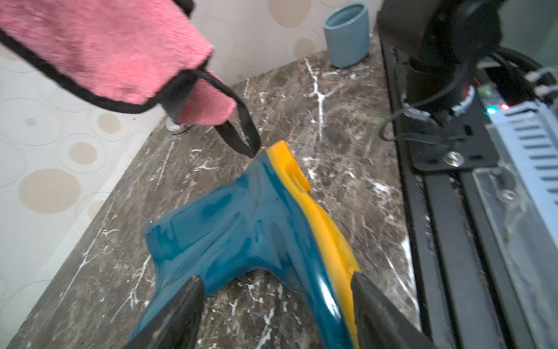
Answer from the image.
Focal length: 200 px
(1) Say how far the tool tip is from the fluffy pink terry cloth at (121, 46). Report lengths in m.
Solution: 0.175 meters.
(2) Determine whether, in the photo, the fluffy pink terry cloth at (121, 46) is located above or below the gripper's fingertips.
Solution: Above.
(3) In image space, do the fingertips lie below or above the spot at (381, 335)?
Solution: Above.
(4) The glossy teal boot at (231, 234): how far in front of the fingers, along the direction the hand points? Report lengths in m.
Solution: 0.114 meters.
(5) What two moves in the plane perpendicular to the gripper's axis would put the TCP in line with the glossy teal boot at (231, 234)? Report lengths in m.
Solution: 0.054 meters left, 0.077 meters down.
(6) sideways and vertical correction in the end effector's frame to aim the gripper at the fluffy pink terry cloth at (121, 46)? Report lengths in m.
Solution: 0.108 meters left, 0.100 meters up.
